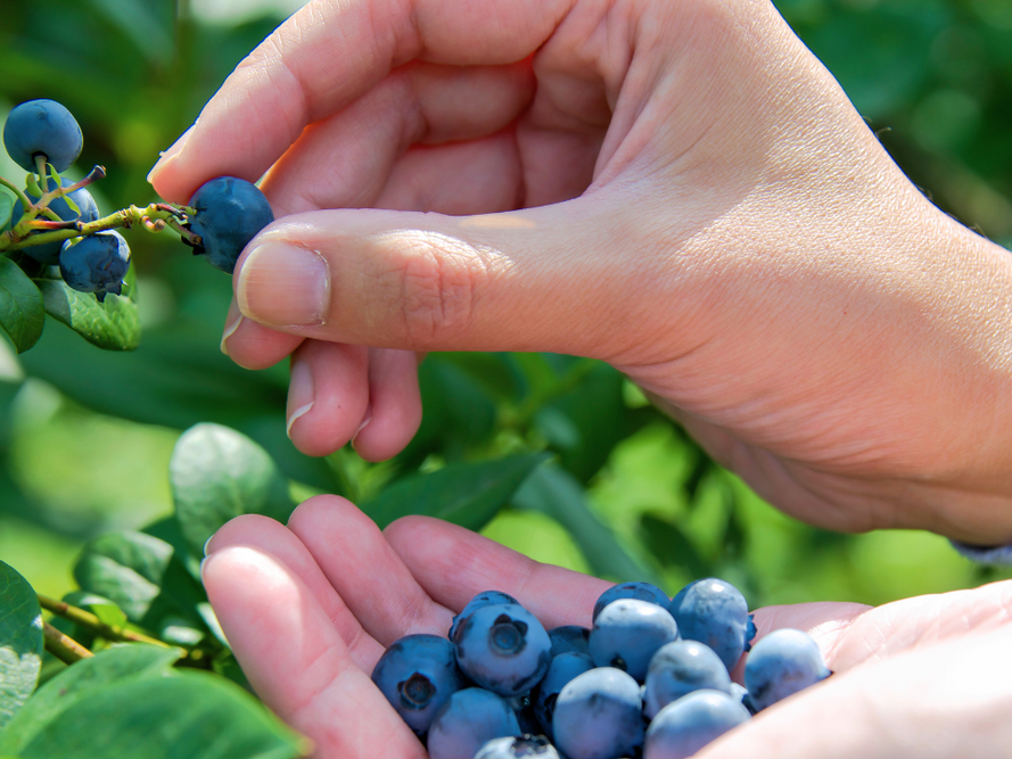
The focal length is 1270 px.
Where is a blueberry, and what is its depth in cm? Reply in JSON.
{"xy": [689, 726], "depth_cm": 19.3}
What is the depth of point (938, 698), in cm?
18.1
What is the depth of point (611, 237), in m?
0.254
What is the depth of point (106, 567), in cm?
25.3
